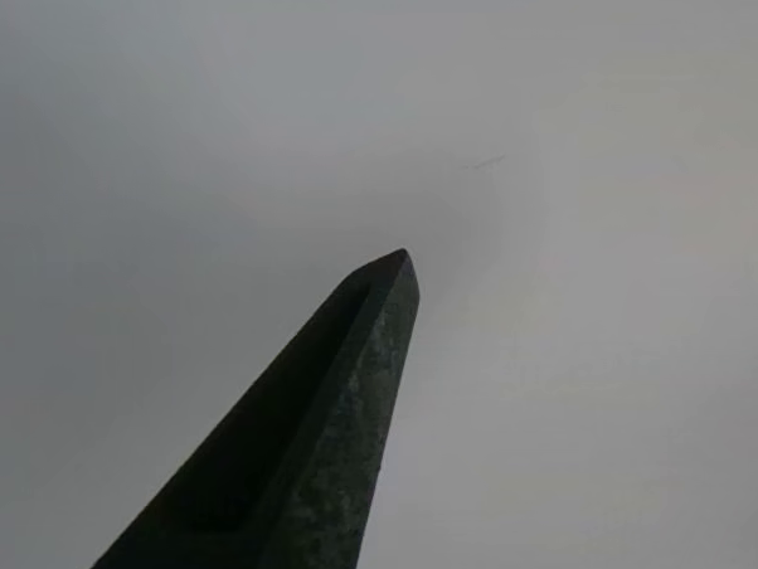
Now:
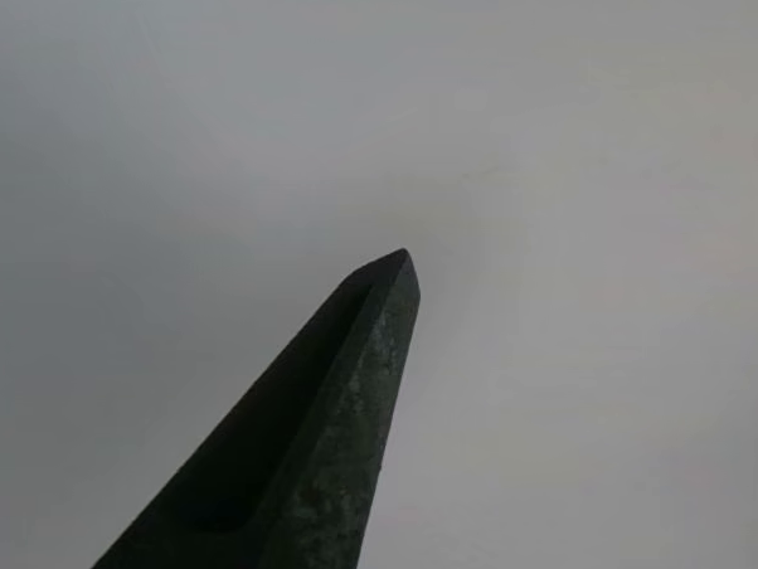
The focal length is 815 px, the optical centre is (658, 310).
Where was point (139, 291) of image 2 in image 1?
[128, 289]
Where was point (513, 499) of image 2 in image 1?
[517, 500]
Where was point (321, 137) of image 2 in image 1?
[312, 127]
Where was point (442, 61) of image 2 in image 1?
[437, 43]
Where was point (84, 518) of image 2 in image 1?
[81, 522]
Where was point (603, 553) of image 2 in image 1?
[611, 554]
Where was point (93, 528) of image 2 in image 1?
[90, 532]
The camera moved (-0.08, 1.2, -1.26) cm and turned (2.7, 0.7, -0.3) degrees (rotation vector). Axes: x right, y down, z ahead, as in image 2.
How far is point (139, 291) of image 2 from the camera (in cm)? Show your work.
In image 1: (128, 289)
Lens distortion: small
Corrected for the turn = (128, 289) rotated by (-2.7, -0.7, 0.3) degrees = (114, 325)
Parallax in y = 325 - 291 = 34 px
Pixels from centre = 325 - 310 = 15 px
Depth = (focal length * move down - pixels from centre * move ahead) / parallax = (815 * 1.2 - 15 * (-1.26)) / 34 = (978 - (-18.9)) / 34 = 996.9 / 34 = 29.3 cm
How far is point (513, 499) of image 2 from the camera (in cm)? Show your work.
In image 1: (517, 500)
Lens distortion: small
Corrected for the turn = (517, 500) rotated by (-2.7, -0.7, 0.3) degrees = (504, 541)
Parallax in y = 541 - 499 = 42 px
Pixels from centre = 541 - 310 = 231 px
Depth = (focal length * move down - pixels from centre * move ahead) / parallax = (815 * 1.2 - 231 * (-1.26)) / 42 = (978 - (-291.06)) / 42 = 1269.06 / 42 = 30.2 cm
